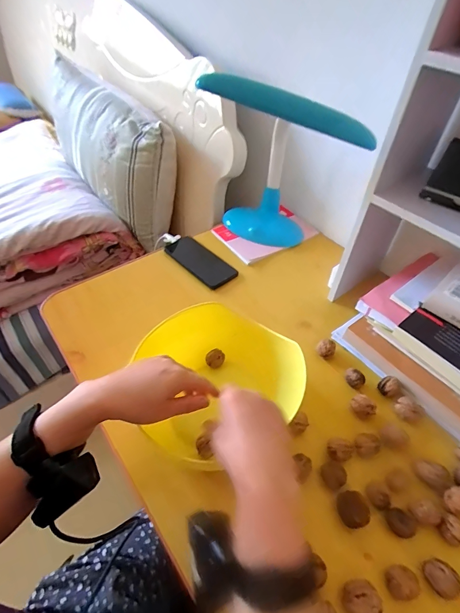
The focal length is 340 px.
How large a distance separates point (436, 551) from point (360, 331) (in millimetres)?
295

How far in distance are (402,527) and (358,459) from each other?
8.9 centimetres

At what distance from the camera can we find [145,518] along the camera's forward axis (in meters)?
0.551

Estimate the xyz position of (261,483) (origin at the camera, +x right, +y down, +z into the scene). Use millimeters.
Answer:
(25, 143, 272)

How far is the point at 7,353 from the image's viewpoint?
2.914 ft

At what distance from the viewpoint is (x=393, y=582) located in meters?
0.340

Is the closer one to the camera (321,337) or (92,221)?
(321,337)

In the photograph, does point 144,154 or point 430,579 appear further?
point 144,154

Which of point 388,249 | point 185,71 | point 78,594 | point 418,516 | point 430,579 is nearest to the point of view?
point 430,579

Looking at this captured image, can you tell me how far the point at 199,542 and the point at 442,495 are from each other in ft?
1.022

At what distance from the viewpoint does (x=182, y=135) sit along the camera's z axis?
2.757 ft

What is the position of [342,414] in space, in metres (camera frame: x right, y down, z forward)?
(0.171, 0.164, 0.512)

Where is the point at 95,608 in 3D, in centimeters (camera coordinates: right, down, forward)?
(-17.7, 39.7, 44.3)

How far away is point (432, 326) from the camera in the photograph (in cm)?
43.5

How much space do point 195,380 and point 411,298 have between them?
13.48 inches

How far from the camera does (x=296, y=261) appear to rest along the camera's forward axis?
28.58 inches

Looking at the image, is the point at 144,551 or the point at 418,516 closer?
the point at 418,516

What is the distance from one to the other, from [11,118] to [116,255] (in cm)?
96.6

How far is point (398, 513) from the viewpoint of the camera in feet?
1.268

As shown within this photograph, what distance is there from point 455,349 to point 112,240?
799mm

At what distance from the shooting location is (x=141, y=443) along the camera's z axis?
0.429 meters

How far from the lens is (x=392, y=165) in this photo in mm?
453

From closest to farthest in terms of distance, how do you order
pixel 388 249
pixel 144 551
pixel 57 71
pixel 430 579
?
pixel 430 579 → pixel 144 551 → pixel 388 249 → pixel 57 71
